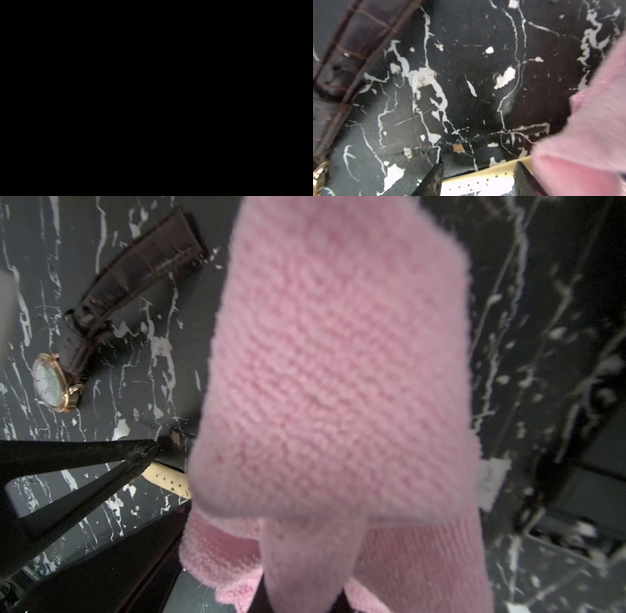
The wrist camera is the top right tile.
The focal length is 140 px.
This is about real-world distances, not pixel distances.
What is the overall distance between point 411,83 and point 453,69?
0.083ft

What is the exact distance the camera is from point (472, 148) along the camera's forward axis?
0.092 m

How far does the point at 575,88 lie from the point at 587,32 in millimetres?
30

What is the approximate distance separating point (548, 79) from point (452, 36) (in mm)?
59

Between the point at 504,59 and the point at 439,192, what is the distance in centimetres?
8.8

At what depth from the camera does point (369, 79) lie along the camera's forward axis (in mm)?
81

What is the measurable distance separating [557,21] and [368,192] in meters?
0.158

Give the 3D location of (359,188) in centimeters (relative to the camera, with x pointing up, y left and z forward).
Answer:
(-5.8, 7.5, 10.4)

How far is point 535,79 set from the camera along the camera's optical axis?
0.255 feet

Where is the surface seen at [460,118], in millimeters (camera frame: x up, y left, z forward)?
(-12, 5, 86)

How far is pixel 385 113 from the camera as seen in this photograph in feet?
0.284

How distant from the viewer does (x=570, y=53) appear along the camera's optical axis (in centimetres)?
7.3

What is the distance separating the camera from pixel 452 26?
0.072 m

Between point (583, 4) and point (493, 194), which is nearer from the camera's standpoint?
point (583, 4)

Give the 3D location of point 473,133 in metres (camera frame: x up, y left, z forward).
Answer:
(-0.020, -0.003, 0.088)

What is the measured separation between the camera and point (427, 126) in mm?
88

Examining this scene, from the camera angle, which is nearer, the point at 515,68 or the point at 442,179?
the point at 515,68

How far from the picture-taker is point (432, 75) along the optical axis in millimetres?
79

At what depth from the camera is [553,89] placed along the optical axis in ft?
0.258

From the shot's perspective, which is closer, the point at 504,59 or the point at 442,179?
the point at 504,59

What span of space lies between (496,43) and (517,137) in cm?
5.6
